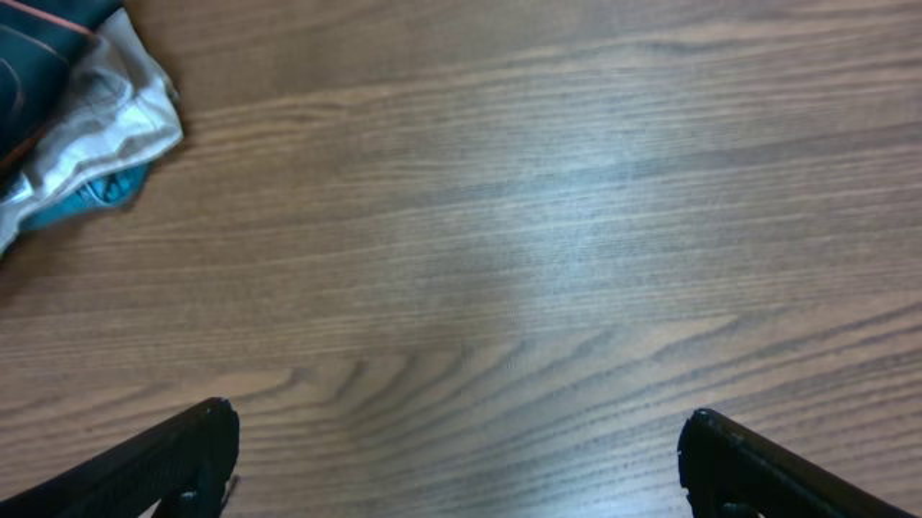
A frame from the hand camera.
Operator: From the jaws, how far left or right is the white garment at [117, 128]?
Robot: Left: 18.6 cm
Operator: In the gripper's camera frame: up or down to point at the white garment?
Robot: Up
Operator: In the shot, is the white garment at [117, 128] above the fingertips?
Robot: Yes
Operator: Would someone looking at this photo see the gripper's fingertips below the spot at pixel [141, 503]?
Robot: No
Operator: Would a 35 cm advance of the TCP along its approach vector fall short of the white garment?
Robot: No
